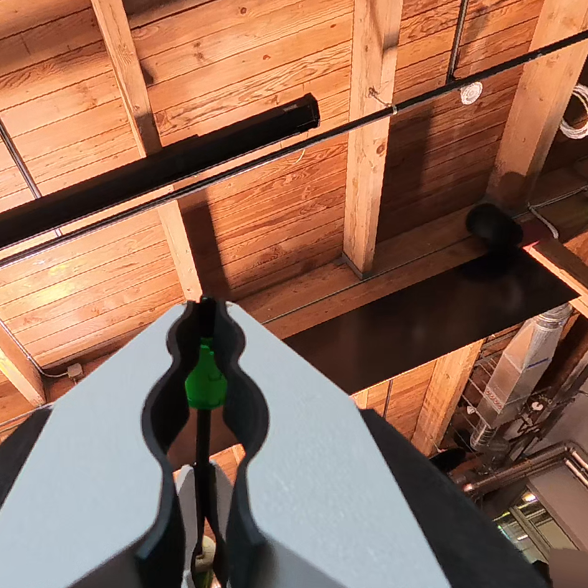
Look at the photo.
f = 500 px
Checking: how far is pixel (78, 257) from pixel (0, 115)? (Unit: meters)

0.894 m

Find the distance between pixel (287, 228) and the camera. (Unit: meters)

3.570 m

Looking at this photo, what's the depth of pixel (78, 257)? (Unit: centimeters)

287.9 cm

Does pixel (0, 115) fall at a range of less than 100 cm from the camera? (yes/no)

No

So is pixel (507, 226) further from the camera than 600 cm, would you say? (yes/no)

No

